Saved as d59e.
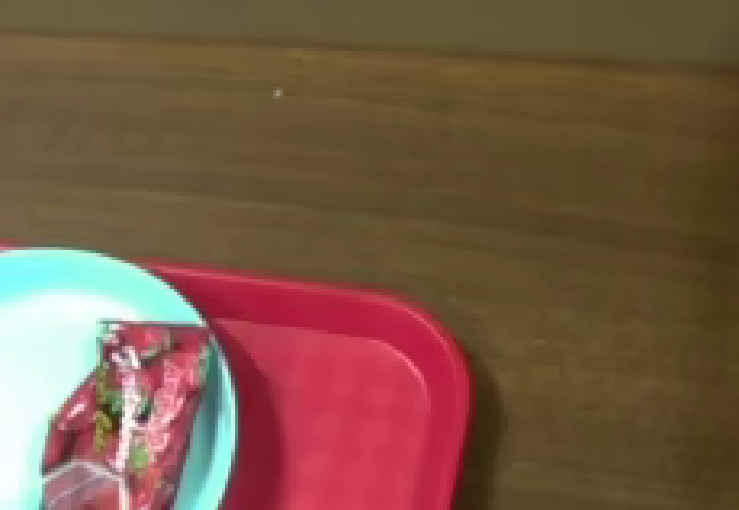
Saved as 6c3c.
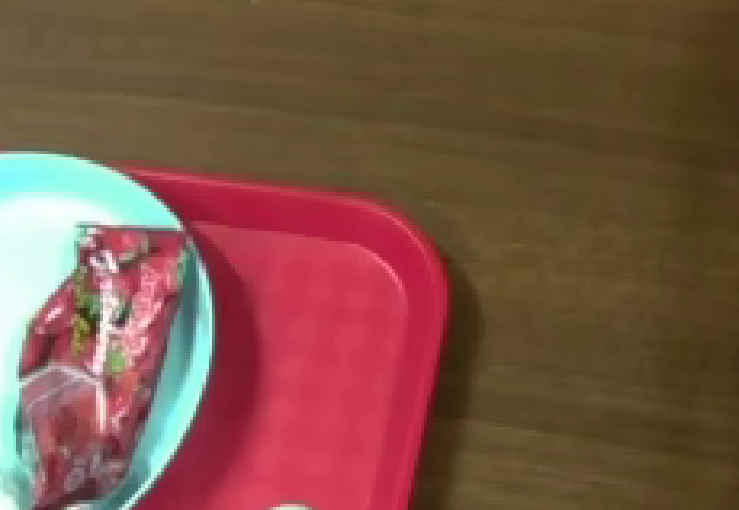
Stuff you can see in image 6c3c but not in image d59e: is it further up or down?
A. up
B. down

B

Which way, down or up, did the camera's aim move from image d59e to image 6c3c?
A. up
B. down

B

